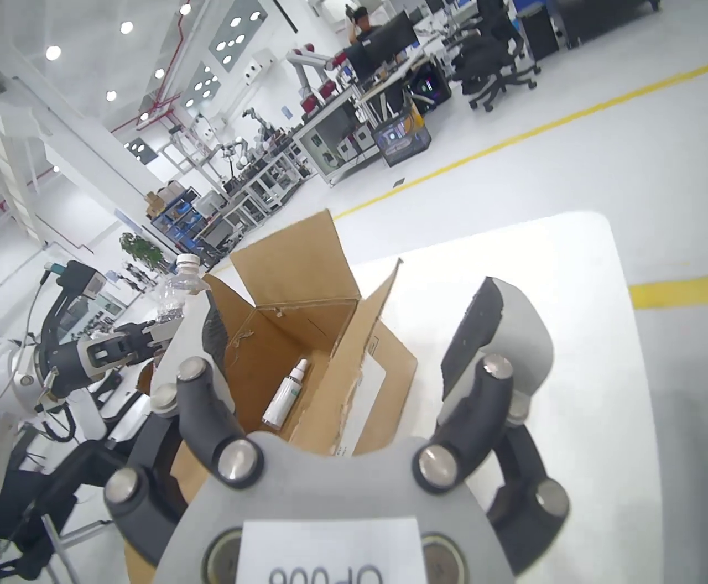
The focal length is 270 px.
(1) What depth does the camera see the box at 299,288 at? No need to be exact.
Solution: 42 cm
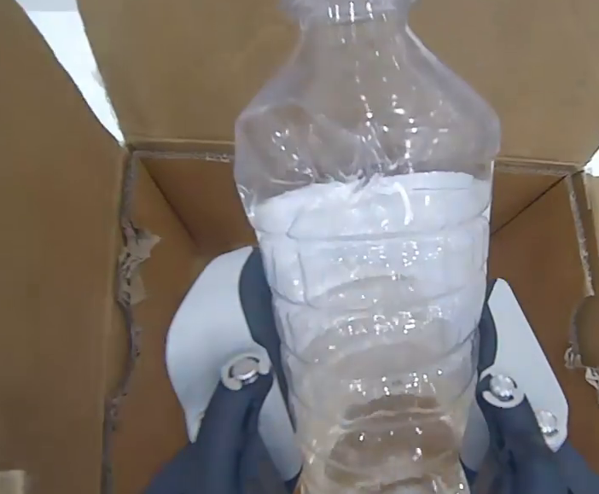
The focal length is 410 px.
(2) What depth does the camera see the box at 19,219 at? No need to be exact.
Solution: 18 cm
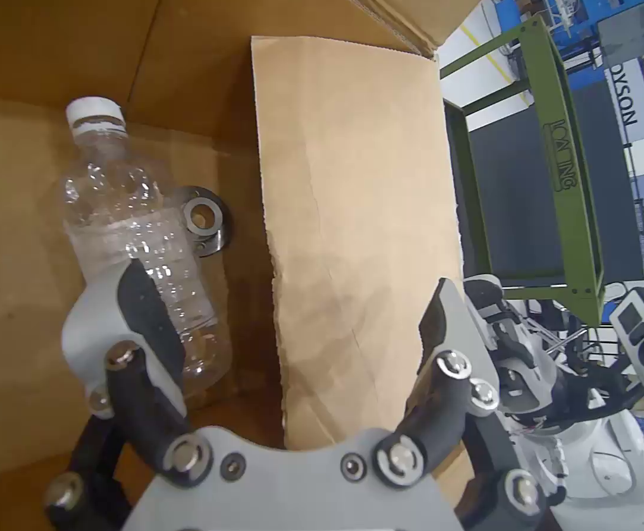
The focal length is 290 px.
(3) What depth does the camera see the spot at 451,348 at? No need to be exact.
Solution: 9 cm
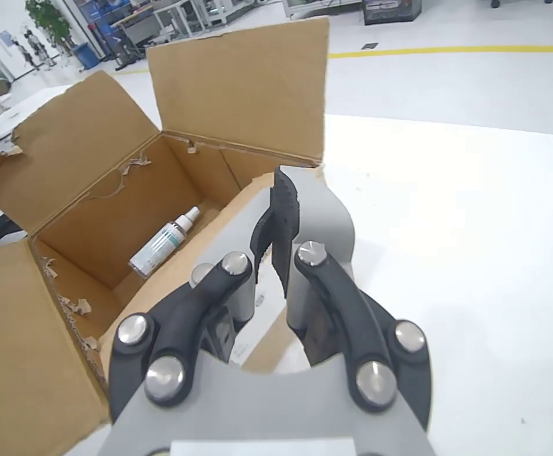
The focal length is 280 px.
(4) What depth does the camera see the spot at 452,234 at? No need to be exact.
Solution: 35 cm
